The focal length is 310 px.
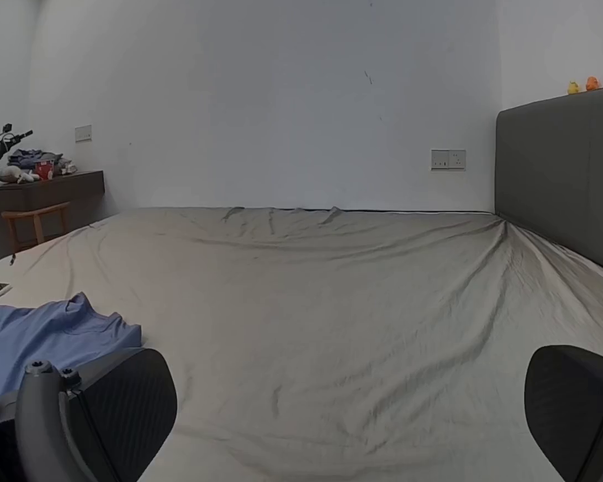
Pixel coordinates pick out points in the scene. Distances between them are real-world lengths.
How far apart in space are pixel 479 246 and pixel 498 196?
0.565 metres

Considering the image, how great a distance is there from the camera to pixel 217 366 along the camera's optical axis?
1.508 ft

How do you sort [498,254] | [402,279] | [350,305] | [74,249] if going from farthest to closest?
[74,249]
[498,254]
[402,279]
[350,305]

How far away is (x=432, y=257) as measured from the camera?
836 millimetres

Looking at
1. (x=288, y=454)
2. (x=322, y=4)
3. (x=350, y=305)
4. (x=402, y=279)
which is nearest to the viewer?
(x=288, y=454)

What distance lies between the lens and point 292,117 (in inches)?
56.36

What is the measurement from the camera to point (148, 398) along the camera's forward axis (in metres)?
0.078

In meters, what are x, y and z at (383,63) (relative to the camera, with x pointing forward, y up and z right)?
(1.273, 0.834, 0.369)

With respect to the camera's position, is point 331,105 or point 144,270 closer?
point 144,270

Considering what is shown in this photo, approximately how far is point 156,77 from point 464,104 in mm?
1647

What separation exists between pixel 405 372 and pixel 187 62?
171.0 cm

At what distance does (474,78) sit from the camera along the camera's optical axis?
1.199 m

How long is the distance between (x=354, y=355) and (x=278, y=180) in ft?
3.888

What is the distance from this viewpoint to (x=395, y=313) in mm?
578

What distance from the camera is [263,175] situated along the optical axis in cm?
154.1

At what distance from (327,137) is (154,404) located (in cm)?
146.2

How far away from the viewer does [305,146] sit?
1462 millimetres

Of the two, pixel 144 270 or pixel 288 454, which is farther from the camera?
pixel 144 270

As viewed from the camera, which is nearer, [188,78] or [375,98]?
[375,98]

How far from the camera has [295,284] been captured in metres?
0.744

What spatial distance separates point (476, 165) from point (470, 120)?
0.224 meters

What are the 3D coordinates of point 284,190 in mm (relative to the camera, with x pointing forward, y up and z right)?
(1545, 247, -89)

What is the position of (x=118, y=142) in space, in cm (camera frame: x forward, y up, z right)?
(164.3, 55.0, -112.1)
